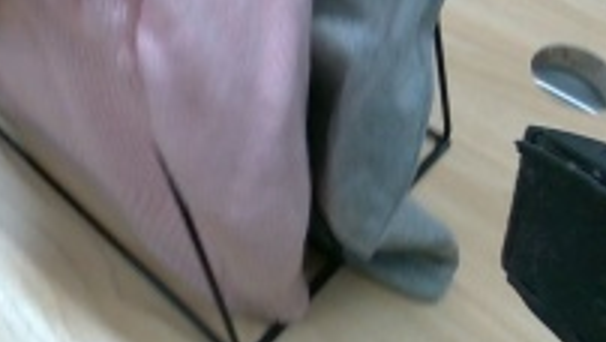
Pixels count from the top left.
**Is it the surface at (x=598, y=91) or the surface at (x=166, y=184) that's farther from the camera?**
It's the surface at (x=598, y=91).

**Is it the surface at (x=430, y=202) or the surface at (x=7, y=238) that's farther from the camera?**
It's the surface at (x=430, y=202).

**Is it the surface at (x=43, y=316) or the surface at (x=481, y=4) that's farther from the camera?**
It's the surface at (x=481, y=4).

